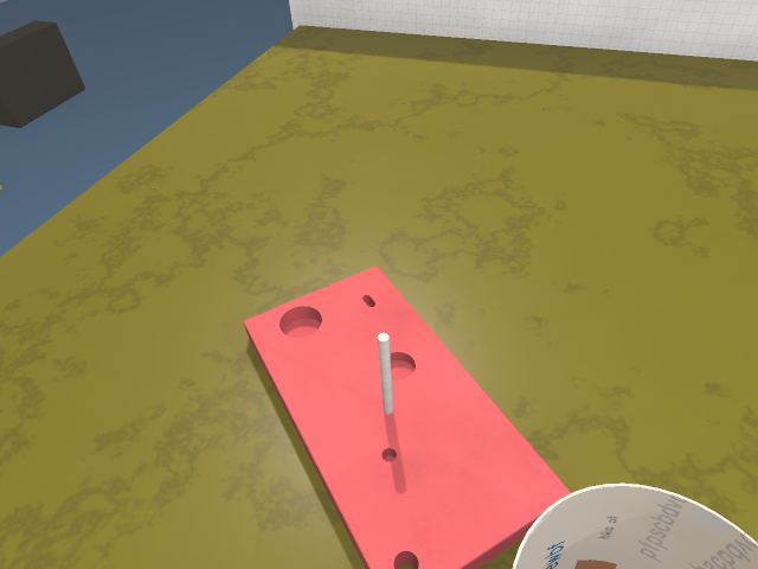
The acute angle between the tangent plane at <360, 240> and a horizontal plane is 0°.
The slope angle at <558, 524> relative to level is 85°.
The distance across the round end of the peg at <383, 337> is 0.2 in.
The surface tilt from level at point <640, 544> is 84°.
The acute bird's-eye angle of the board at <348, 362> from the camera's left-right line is 61°.
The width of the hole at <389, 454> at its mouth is 0.3 in.
